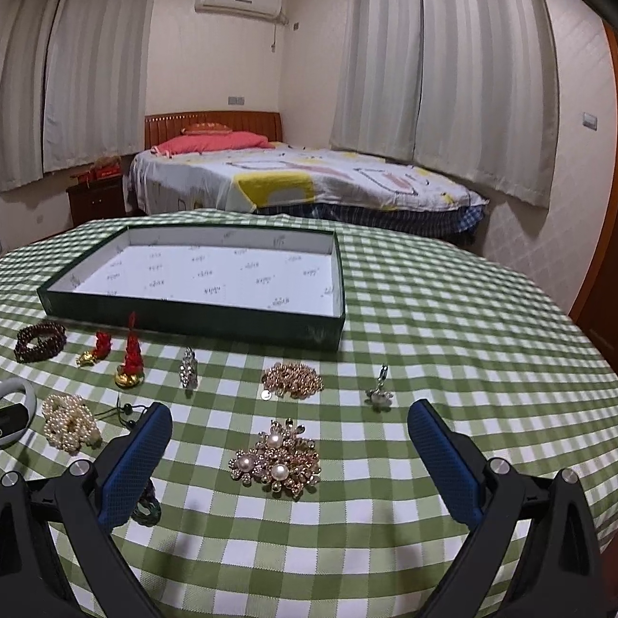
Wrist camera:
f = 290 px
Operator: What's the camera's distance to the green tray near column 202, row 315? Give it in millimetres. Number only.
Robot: 230
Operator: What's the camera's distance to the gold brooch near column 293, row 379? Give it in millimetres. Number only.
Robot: 207
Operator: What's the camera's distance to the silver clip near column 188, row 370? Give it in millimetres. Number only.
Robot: 200
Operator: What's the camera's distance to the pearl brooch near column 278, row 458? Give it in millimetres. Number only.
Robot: 151
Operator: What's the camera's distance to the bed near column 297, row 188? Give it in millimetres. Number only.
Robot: 686
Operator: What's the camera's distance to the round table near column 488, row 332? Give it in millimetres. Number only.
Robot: 275
